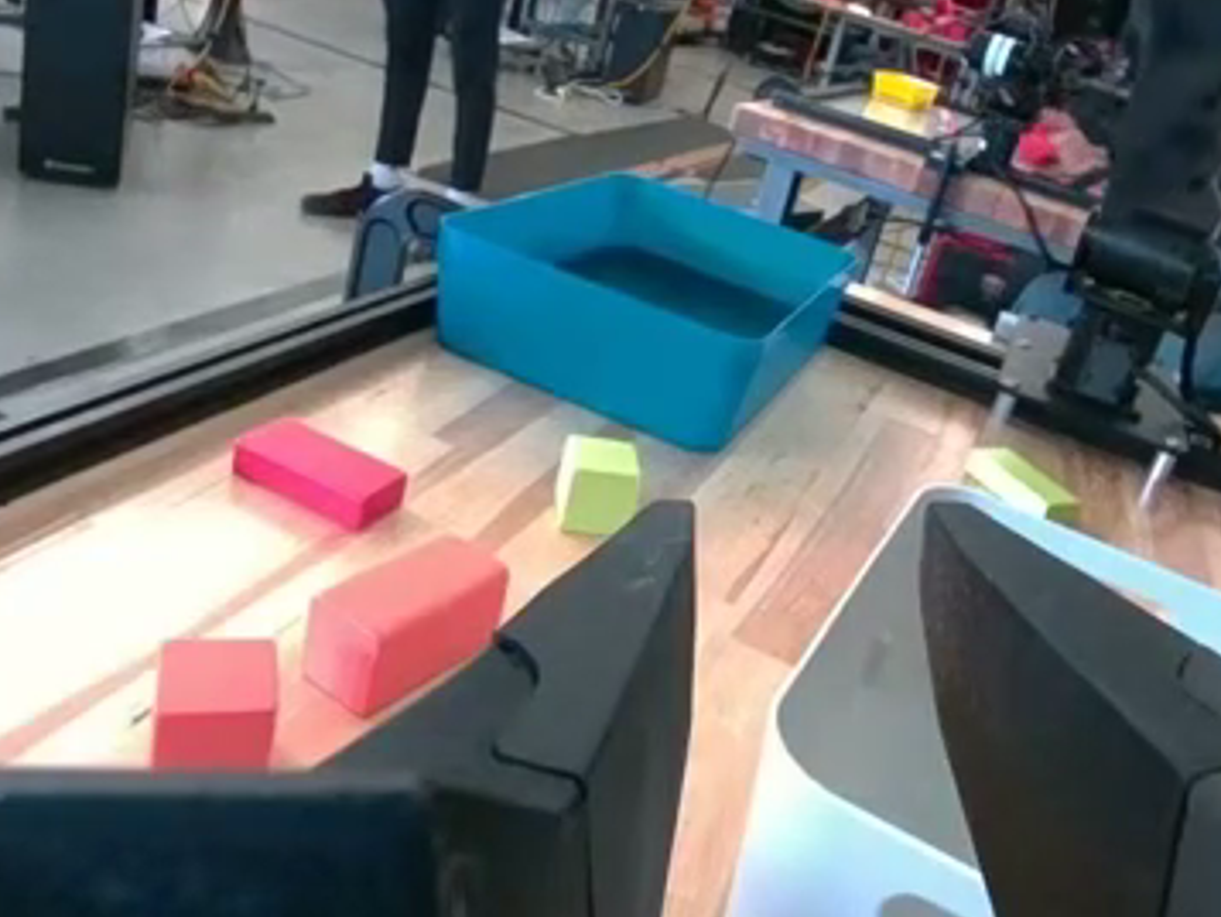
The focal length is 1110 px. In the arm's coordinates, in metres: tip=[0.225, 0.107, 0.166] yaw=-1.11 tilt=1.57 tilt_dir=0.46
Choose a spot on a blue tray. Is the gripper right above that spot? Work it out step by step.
Blue tray: at (634, 306)
Where the gripper would land: below the picture
Offset right in the picture ~ -0.028 m
Offset up in the picture ~ 0.428 m
Picture right, in the arm's axes = (cos(yaw), sin(yaw)) = (cos(-1.11), sin(-1.11)) = (0.445, -0.896)
Picture up, in the arm's axes = (-sin(yaw), cos(yaw)) = (0.896, 0.445)
Move = offset right * picture right + offset up * picture up = -0.028 * (0.445, -0.896) + 0.428 * (0.896, 0.445) = (0.371, 0.216) m
Target = tip + move = (0.225, 0.107) + (0.371, 0.216) = (0.596, 0.323) m
Distance to move = sqrt(0.371**2 + 0.216**2) = 0.429 m
Lined up (within 0.02 m)? 0.429 >= 0.02, so no
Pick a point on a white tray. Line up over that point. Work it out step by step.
White tray: at (856, 727)
Where the gripper would land: below the picture
Offset right in the picture ~ 0.086 m
Offset up in the picture ~ 0.231 m
Picture right, in the arm's axes = (cos(yaw), sin(yaw)) = (cos(-1.11), sin(-1.11)) = (0.445, -0.896)
Picture up, in the arm's axes = (-sin(yaw), cos(yaw)) = (0.896, 0.445)
Move = offset right * picture right + offset up * picture up = 0.086 * (0.445, -0.896) + 0.231 * (0.896, 0.445) = (0.245, 0.026) m
Target = tip + move = (0.225, 0.107) + (0.245, 0.026) = (0.470, 0.133) m
Distance to move = sqrt(0.245**2 + 0.026**2) = 0.246 m
Lined up before moving (within 0.02 m)? 0.246 >= 0.02, so no
